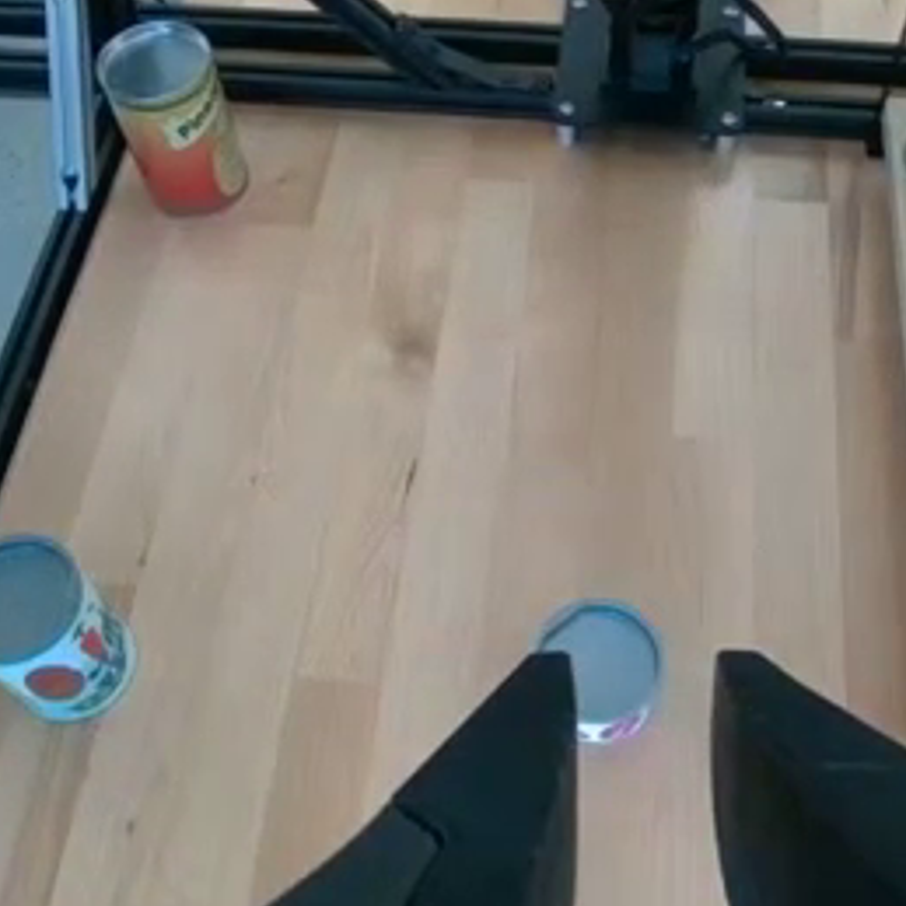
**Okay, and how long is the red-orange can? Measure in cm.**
Estimated 11.5 centimetres.

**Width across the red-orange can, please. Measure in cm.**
Close to 6.3 centimetres.

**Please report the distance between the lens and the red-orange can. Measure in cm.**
67.2 centimetres.

